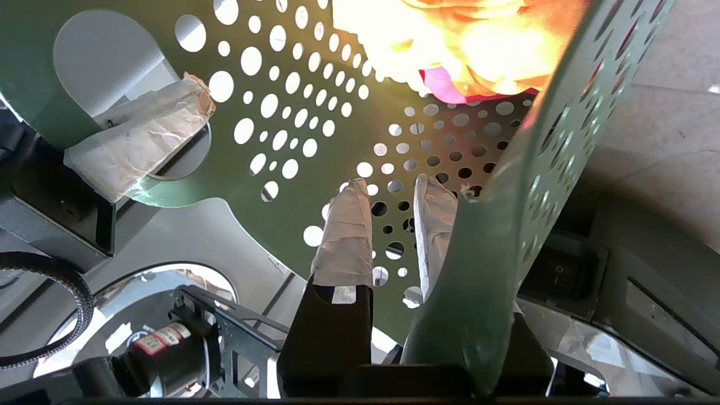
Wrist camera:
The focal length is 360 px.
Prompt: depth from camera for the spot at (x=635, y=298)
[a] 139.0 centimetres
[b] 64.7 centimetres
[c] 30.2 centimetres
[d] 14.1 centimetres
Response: [c]

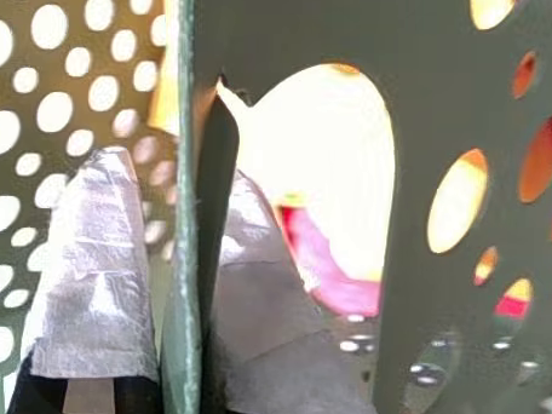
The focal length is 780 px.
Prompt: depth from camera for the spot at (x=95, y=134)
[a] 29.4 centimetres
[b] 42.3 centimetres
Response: [a]

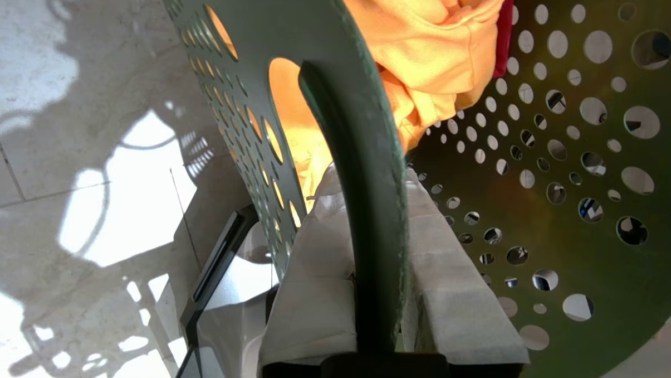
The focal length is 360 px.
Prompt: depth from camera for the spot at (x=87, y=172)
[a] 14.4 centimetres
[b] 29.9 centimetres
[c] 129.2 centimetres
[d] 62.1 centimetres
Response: [d]

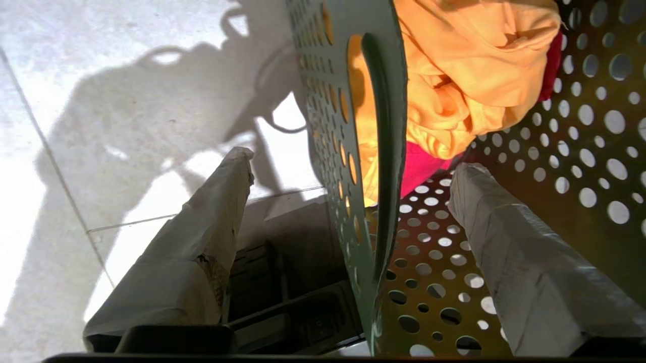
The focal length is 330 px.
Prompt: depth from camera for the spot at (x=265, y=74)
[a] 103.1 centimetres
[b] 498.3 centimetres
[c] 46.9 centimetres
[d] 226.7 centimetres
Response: [c]

